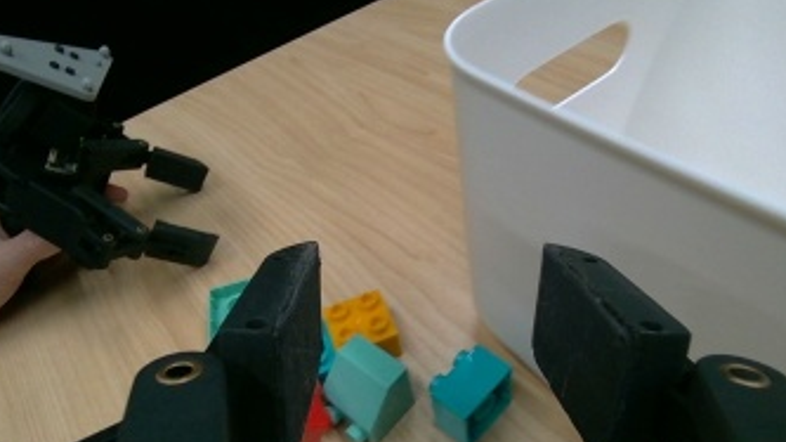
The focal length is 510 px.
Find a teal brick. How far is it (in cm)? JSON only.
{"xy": [470, 393], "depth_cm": 20.9}
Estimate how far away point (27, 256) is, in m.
0.292
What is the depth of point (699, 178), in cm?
10.5
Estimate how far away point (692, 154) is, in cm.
28.8
